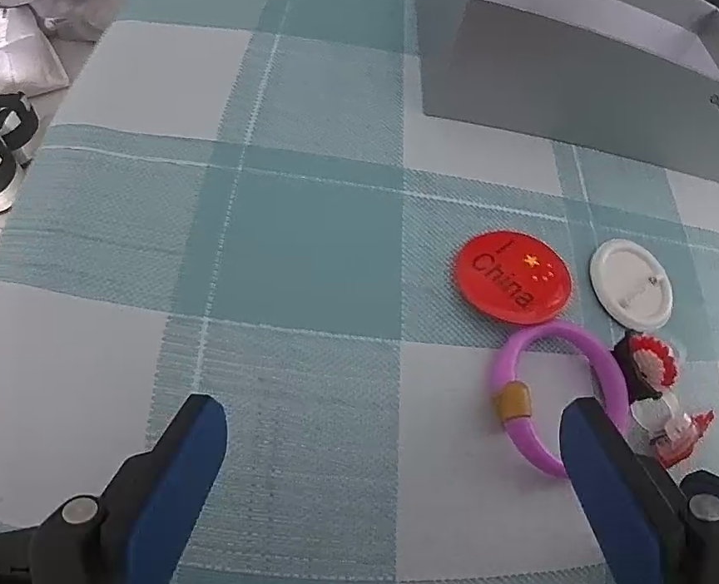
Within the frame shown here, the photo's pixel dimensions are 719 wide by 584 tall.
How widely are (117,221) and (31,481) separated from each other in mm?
92

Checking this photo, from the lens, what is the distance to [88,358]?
0.143m

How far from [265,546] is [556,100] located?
7.99 inches

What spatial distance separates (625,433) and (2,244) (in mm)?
234

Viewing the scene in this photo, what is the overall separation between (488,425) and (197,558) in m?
0.098

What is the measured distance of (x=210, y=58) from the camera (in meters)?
0.209

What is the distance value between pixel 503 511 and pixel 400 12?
0.245 meters

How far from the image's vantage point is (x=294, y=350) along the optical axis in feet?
0.516

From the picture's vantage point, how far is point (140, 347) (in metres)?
0.148

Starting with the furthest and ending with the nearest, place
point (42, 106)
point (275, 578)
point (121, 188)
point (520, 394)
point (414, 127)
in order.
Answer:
point (42, 106), point (414, 127), point (121, 188), point (520, 394), point (275, 578)

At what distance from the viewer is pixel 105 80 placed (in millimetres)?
194

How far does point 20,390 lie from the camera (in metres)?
0.133

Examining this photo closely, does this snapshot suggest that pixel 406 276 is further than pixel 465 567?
Yes

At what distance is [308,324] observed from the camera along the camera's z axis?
162 millimetres

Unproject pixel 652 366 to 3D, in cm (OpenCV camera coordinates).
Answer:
(10.2, 2.7, 15.8)

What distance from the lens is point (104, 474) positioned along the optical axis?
12.9 centimetres

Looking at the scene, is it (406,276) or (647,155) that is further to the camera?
(647,155)

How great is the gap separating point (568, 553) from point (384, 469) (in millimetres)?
67

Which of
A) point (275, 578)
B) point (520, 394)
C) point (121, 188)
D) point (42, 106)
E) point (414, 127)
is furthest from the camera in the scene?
point (42, 106)

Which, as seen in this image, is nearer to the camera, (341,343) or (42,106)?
(341,343)

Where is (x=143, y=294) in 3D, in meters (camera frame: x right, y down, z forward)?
(-0.070, 0.001, 0.156)

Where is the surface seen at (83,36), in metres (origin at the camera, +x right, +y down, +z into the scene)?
(-0.515, -0.461, 0.758)

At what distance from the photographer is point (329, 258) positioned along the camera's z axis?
17.4 cm
